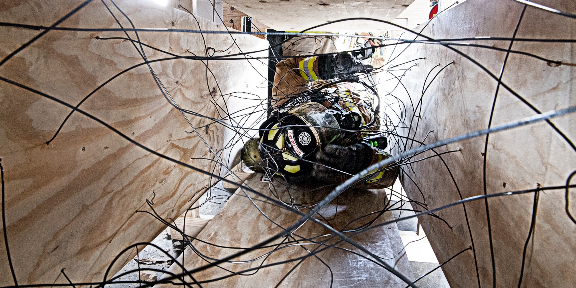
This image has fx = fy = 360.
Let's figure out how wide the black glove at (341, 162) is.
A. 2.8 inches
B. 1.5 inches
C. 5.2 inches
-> C. 5.2 inches
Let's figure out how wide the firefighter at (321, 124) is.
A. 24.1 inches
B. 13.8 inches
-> A. 24.1 inches
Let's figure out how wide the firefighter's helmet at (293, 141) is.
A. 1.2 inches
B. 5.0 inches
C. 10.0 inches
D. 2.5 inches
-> C. 10.0 inches
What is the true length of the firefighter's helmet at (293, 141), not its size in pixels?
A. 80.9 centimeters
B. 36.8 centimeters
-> B. 36.8 centimeters
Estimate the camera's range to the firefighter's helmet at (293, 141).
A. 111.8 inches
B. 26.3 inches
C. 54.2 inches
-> C. 54.2 inches
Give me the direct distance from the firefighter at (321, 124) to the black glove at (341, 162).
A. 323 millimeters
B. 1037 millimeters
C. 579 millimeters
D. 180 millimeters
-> D. 180 millimeters
